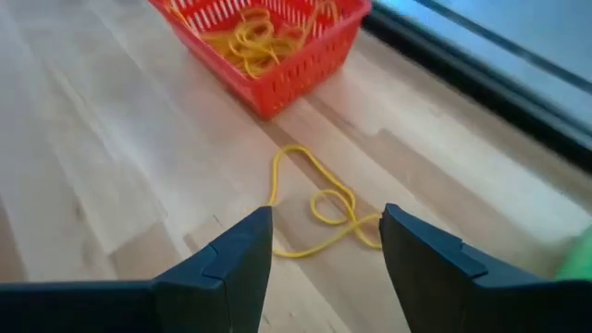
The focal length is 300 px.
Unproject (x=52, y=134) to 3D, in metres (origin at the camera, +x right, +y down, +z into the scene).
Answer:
(-0.205, -0.026, 0.244)

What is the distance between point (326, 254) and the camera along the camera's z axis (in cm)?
18.6

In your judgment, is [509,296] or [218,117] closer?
[509,296]

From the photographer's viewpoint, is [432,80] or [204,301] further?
[432,80]

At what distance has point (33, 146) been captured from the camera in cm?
23.9

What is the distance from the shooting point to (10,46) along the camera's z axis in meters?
0.301

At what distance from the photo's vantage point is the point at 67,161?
0.755ft

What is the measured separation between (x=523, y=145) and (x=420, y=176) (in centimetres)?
8.2

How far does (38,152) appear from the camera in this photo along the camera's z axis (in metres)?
0.235

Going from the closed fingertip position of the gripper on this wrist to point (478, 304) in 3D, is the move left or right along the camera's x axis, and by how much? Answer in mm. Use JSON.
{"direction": "right", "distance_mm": 22}

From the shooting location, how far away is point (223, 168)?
0.723 ft

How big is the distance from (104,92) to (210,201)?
154mm

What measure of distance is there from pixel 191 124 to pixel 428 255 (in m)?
0.215

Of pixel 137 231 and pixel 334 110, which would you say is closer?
pixel 137 231

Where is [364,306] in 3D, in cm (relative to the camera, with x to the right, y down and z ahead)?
(3.6, 8.0, 17.1)

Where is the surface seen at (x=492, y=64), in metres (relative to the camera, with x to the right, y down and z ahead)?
(0.155, -0.084, 0.244)

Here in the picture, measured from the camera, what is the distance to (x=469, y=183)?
205 mm

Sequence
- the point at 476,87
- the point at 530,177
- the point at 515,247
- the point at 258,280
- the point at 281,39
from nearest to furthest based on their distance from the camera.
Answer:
the point at 258,280 < the point at 515,247 < the point at 530,177 < the point at 476,87 < the point at 281,39

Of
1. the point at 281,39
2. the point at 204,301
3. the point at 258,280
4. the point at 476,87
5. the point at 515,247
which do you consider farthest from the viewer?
the point at 281,39

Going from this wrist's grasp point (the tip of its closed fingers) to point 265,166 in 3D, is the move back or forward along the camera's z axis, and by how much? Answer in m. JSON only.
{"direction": "forward", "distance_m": 0.110}

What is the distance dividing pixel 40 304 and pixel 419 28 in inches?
11.57

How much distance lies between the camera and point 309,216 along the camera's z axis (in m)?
0.199

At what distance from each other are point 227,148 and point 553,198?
8.98 inches

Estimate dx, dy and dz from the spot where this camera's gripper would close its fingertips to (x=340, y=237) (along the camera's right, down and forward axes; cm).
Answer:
(1.4, 2.6, 8.2)

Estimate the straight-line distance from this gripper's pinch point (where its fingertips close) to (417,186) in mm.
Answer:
118

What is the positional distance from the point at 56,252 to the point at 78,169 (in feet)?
0.207

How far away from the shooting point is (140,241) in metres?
0.196
